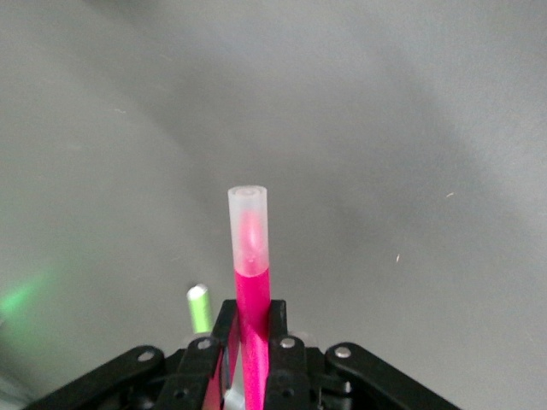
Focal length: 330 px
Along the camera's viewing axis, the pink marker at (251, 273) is 14.4 cm out.
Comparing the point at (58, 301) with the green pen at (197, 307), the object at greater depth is the point at (58, 301).
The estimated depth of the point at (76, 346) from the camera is 53.2 cm.
